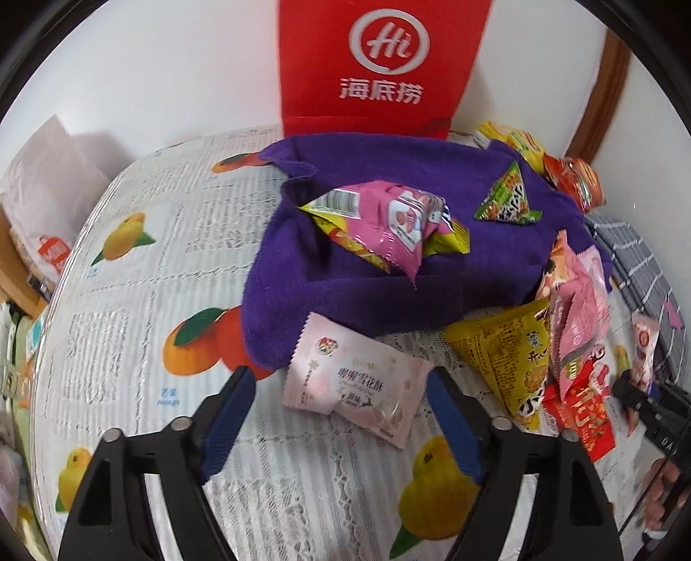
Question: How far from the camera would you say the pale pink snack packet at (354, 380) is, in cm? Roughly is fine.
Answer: About 13 cm.

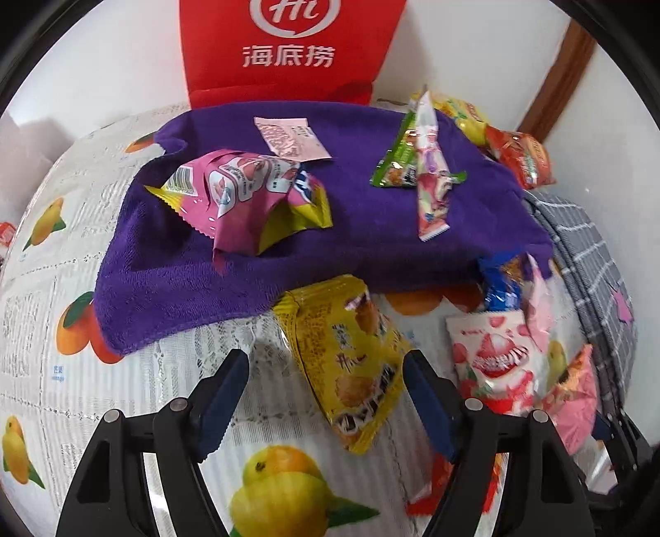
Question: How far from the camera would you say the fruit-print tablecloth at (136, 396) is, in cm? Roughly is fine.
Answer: About 10 cm.

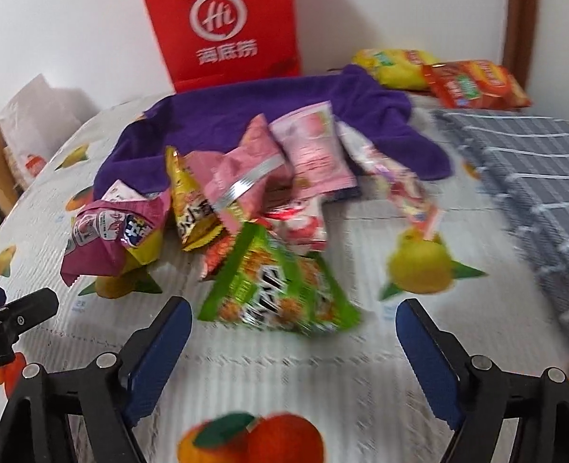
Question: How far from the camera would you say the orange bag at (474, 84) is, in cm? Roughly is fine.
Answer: About 33 cm.

